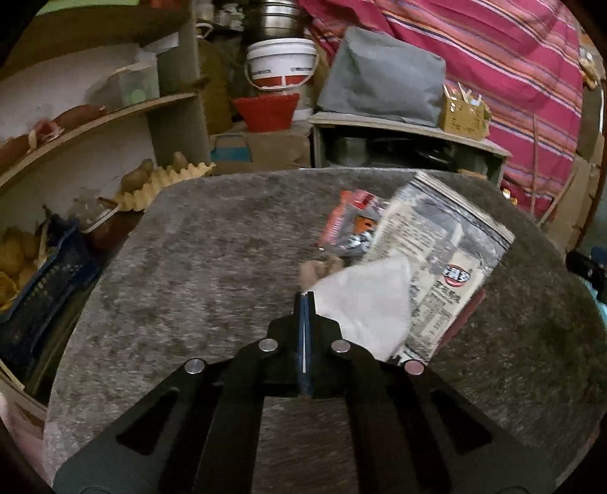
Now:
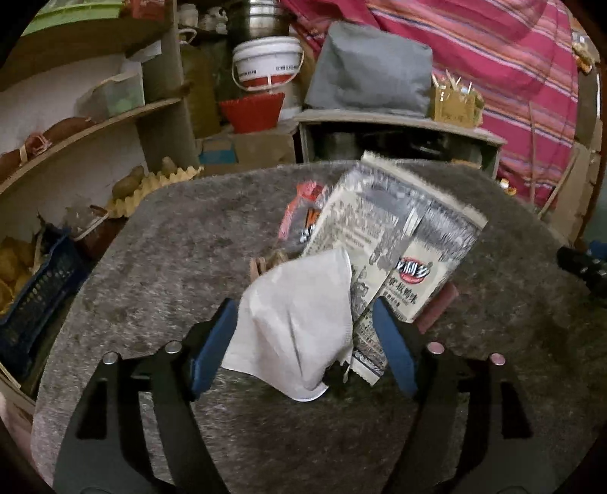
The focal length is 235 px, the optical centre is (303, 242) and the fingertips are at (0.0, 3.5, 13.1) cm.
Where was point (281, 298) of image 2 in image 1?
[345, 300]
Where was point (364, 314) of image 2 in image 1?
[413, 313]
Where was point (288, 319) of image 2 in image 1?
[352, 319]
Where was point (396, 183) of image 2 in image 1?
[445, 200]
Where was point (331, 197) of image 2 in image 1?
[388, 208]
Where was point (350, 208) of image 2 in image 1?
[405, 219]
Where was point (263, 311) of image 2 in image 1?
[328, 311]
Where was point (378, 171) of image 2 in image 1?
[431, 188]
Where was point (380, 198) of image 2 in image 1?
[431, 212]
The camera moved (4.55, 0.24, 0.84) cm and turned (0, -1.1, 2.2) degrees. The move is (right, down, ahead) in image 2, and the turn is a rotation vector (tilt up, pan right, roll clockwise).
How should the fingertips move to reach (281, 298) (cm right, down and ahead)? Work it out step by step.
In image 1: (345, 300)
Lens distortion: small
Without the rotation = (345, 300) rotated by (0, 1.1, -2.2) degrees = (352, 298)
Disparity in x = 352 − 281 = 71 px
Pixels from centre = 352 − 303 = 49 px
Depth = (focal length × move right − pixels from centre × move ahead) / disparity = (235 × 4.55 − 49 × 0.84) / 71 = (1069.25 − 41.16) / 71 = 1028.09 / 71 = 14.5 cm
Right of the camera = (x − centre x) × depth / focal length = (281 − 303) × 14.5 / 235 = -1.4 cm
Down from the camera = (y − centre y) × depth / focal length = (298 − 242) × 14.5 / 235 = 3.5 cm
Offset = (right, down, depth) − fingertips = (-1.4, 3.5, 14.5) − (0.0, 3.5, 13.1) = (-1.4, 0.0, 1.4) cm
Between the fingers? maybe
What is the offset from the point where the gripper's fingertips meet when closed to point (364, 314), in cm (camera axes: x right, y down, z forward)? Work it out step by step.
In image 1: (413, 313)
Lens distortion: too large to triangulate
Depth by eye ≈ 13.7 cm
Right of the camera ≈ 3.7 cm
Down from the camera ≈ 4.5 cm
Offset = (right, down, depth) − fingertips = (3.7, 4.5, 13.7) − (0.0, 3.5, 13.1) = (3.7, 1.0, 0.6) cm
Between the fingers? maybe
